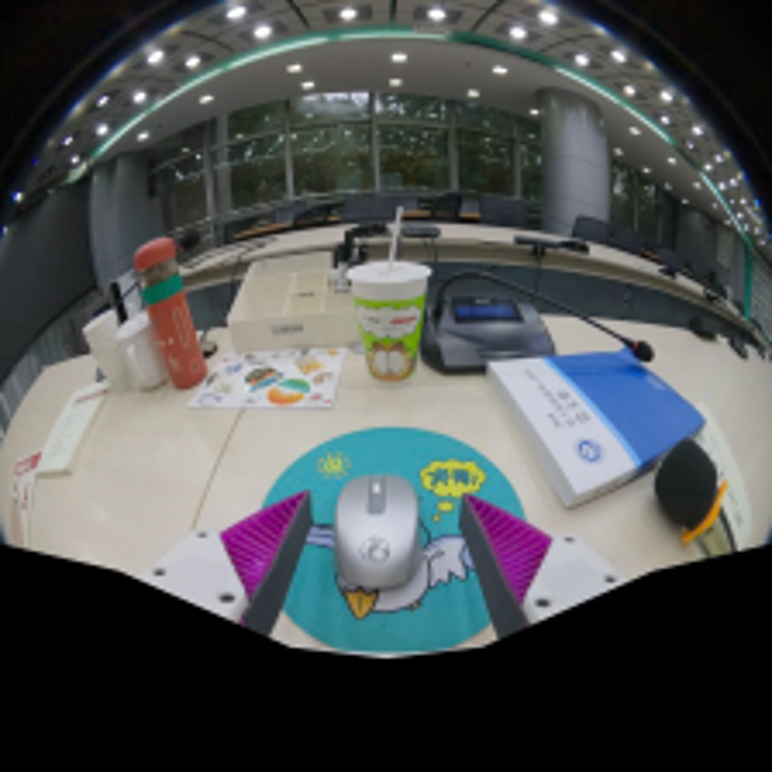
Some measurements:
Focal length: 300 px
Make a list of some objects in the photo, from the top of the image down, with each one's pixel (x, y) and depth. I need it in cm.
red bottle: [156, 270], 28.2 cm
green paper cup: [387, 298], 29.6 cm
beige storage box: [280, 301], 46.4 cm
white mug: [143, 356], 33.8 cm
sticker sheet: [298, 377], 39.4 cm
blue and white book: [594, 425], 25.6 cm
silver computer mouse: [377, 535], 17.8 cm
round teal mouse pad: [442, 608], 15.8 cm

